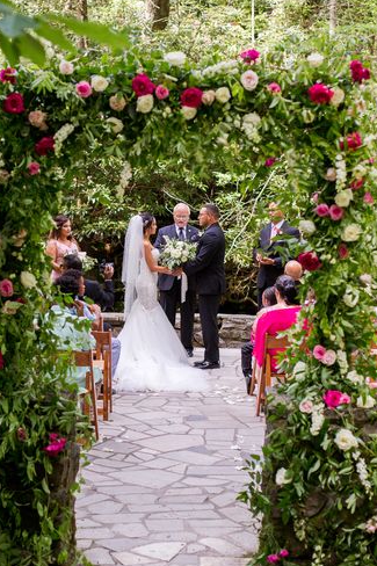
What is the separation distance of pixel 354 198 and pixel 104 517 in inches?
106

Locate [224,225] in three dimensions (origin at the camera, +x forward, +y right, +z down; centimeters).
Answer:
(1449, 59, -94)

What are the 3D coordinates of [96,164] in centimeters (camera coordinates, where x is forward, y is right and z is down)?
(1483, -154, -200)

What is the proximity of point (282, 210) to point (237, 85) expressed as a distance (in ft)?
2.55

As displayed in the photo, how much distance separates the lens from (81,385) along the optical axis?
277 inches

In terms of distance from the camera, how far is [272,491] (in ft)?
15.5

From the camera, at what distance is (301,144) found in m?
4.62

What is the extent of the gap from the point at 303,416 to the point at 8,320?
1610 millimetres

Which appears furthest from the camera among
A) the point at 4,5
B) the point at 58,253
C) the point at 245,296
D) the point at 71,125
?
the point at 245,296

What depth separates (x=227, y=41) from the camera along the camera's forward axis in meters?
14.2

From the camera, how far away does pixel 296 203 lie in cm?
483

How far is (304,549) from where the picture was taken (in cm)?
466

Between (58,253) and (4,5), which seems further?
(58,253)

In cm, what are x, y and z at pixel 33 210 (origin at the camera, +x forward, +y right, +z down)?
(451, -80, -37)

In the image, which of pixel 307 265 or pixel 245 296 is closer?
pixel 307 265

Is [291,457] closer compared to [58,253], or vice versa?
[291,457]

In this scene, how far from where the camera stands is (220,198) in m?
13.9

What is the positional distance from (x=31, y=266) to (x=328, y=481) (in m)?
1.88

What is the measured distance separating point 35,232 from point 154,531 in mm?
2113

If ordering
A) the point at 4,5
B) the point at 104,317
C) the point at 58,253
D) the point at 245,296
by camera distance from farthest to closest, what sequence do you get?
the point at 245,296 > the point at 104,317 > the point at 58,253 > the point at 4,5

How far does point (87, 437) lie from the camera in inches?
191

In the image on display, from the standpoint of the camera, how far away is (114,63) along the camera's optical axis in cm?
452

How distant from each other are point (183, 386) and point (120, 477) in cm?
327
